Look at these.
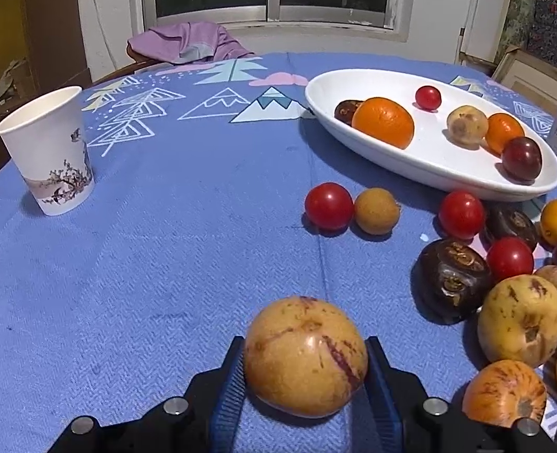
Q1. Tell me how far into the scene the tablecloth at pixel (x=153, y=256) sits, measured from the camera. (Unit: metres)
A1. 0.175

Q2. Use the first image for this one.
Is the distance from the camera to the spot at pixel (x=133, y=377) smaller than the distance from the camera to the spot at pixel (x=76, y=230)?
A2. Yes.

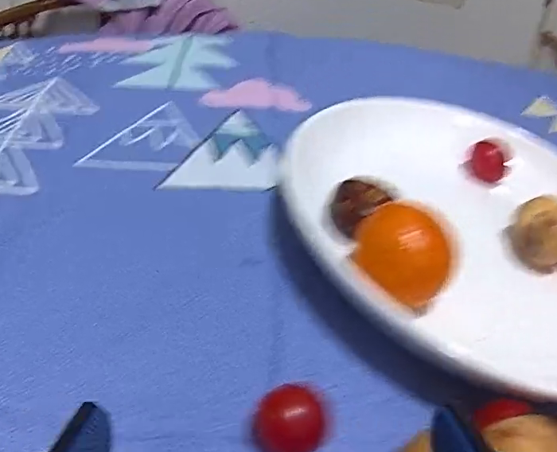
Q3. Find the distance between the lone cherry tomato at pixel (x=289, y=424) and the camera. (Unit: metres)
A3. 0.155

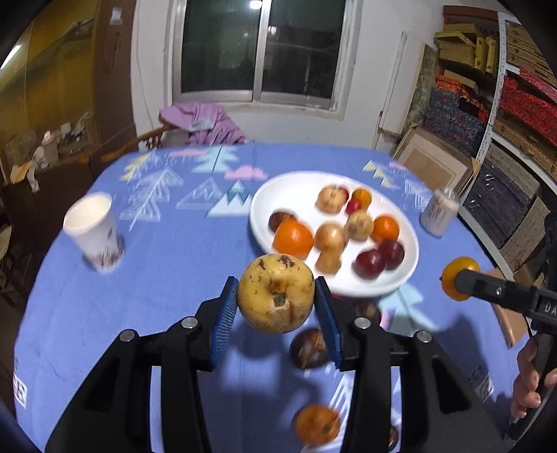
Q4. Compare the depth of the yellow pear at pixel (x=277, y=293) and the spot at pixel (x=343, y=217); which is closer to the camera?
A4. yellow pear at pixel (x=277, y=293)

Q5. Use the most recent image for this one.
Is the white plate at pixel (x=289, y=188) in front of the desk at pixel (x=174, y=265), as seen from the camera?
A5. No.

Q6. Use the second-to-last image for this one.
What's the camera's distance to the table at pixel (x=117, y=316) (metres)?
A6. 0.209

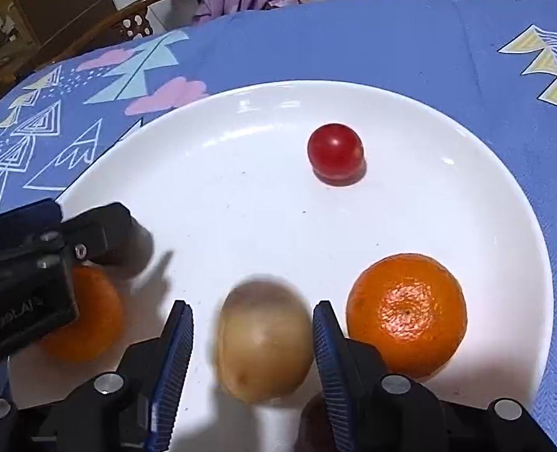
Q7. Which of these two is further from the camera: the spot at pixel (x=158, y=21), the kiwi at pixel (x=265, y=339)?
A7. spot at pixel (x=158, y=21)

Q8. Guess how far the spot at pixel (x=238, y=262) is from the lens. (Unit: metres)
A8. 0.196

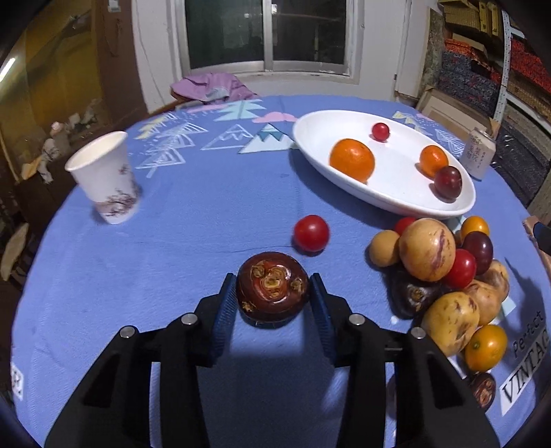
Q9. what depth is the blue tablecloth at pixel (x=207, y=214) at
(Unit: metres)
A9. 0.194

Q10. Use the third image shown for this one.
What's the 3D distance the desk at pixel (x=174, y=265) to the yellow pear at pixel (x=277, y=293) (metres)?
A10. 0.195

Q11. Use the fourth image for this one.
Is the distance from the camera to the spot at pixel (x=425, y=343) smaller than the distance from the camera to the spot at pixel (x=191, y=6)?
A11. Yes.

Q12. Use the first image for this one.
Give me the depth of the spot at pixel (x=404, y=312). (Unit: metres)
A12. 0.145

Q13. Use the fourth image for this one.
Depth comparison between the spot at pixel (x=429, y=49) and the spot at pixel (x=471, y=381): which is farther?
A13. spot at pixel (x=429, y=49)

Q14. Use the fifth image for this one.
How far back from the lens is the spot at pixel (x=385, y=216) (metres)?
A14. 0.188

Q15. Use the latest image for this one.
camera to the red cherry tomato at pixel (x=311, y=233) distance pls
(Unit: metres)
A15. 0.148

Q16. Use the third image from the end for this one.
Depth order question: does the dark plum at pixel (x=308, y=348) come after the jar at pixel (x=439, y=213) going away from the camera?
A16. No.

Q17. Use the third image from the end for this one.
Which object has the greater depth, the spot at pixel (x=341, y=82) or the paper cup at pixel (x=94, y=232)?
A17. spot at pixel (x=341, y=82)

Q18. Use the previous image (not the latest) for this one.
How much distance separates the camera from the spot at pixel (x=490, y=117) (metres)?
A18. 0.232

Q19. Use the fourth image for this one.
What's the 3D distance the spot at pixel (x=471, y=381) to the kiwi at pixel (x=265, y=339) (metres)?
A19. 0.084

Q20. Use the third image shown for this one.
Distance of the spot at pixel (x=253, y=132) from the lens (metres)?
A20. 1.281

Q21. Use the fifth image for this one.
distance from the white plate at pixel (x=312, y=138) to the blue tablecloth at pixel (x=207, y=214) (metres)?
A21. 0.168

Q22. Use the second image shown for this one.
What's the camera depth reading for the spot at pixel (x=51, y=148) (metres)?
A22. 0.311

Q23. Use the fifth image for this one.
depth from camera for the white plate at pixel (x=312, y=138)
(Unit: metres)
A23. 0.259

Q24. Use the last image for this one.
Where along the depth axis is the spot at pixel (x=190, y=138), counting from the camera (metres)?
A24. 0.322

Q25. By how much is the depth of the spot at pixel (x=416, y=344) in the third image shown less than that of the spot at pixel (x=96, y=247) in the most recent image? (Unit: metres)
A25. 0.106

